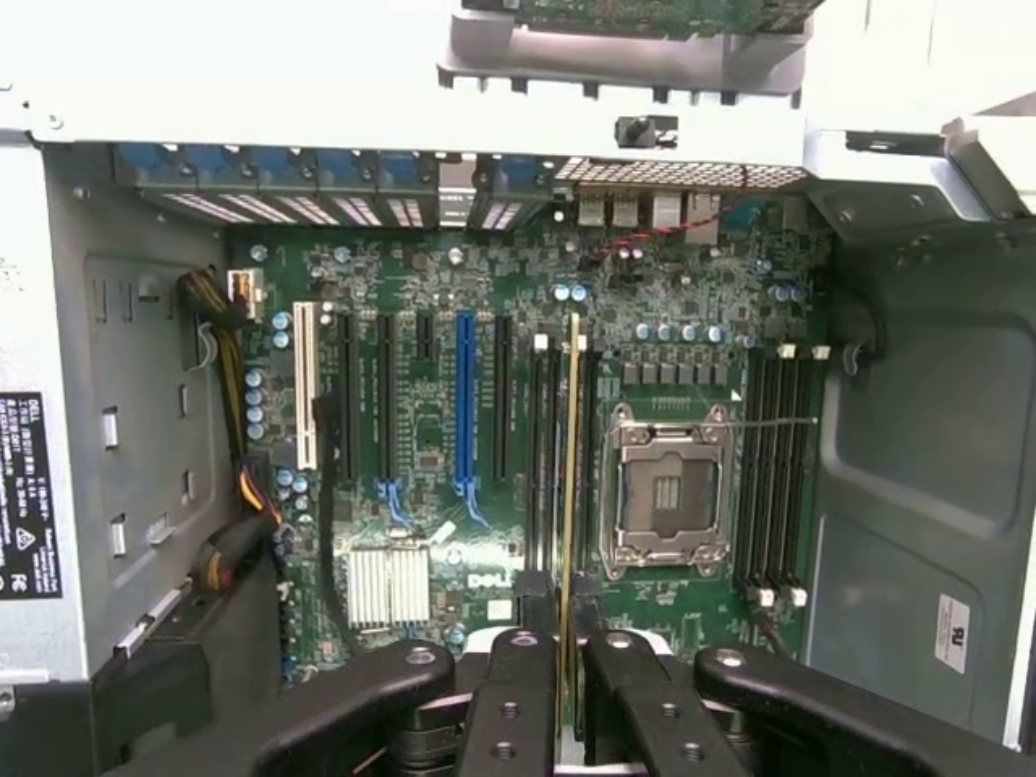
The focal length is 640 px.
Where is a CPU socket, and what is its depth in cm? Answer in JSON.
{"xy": [667, 470], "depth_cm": 36.6}
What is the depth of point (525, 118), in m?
0.189
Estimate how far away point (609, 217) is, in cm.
33.8
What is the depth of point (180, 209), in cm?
26.3
